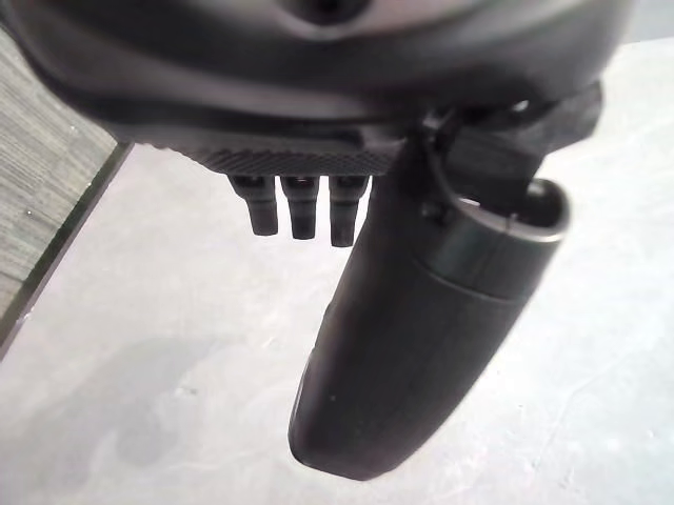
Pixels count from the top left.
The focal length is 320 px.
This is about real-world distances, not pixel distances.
Q1. Please compute the straight-line distance between point x=268, y=380 and point x=589, y=181. Reply in plain English.
A1. Straight-line distance, point x=268, y=380 to point x=589, y=181: 18.4 inches.

Q2. Please compute the straight-line distance between point x=155, y=251 and point x=318, y=169. Reply in plain English.
A2. Straight-line distance, point x=155, y=251 to point x=318, y=169: 23.0 inches.

Q3. Please compute the straight-line distance between point x=197, y=214 and point x=520, y=446. Reply in plain English.
A3. Straight-line distance, point x=197, y=214 to point x=520, y=446: 23.0 inches.

Q4. Which is the closer of the two, point x=619, y=122 or point x=318, y=169? Reply in plain English.
A4. Comparing point x=619, y=122 and point x=318, y=169, the smaller distance from the camera belongs to point x=318, y=169.

Q5. I want the one farther from the camera, point x=589, y=181 or point x=197, y=214. Reply in plain English.
A5. Out of point x=589, y=181 and point x=197, y=214, the one further from the camera is point x=197, y=214.

